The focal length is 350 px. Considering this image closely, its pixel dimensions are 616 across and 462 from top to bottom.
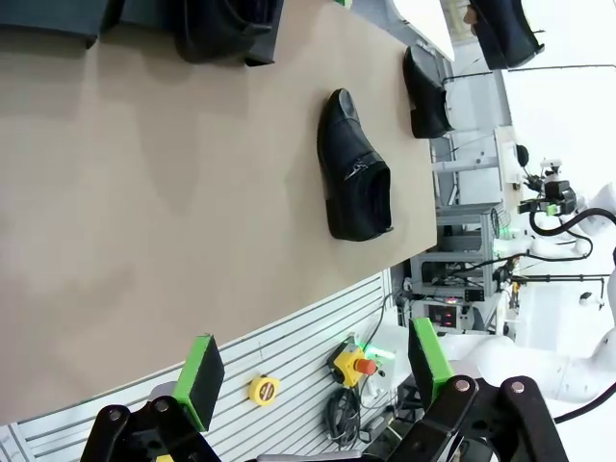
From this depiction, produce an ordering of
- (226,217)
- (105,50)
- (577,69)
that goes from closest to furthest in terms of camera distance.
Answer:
(105,50) → (226,217) → (577,69)

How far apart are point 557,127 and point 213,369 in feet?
14.33

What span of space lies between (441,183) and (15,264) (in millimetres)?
3973

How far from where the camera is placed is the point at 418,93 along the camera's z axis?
2.805 ft

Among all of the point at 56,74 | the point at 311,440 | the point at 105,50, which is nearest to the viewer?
the point at 56,74

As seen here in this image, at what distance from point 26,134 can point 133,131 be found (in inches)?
4.87

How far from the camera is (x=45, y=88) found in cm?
25.8

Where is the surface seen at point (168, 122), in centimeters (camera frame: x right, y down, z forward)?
(-16.6, -13.5, 37.6)

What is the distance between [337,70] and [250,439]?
76.1cm

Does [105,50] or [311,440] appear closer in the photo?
[105,50]

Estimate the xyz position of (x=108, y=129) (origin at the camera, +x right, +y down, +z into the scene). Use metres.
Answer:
(-0.215, -0.115, 0.319)

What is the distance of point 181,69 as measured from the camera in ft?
1.25

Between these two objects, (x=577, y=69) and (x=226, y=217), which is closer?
(x=226, y=217)

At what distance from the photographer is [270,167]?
50.2 centimetres

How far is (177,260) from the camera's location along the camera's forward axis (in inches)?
15.28

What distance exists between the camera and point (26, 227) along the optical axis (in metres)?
0.26

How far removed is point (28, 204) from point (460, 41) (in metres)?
4.70

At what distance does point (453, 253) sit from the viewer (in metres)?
2.69

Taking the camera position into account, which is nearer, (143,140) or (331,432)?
(143,140)

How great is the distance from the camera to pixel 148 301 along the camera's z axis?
14.12 inches

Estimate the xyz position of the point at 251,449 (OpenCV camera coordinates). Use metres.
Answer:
(-0.121, 0.441, 0.630)

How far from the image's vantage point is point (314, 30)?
0.58m

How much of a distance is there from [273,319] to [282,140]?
0.27m
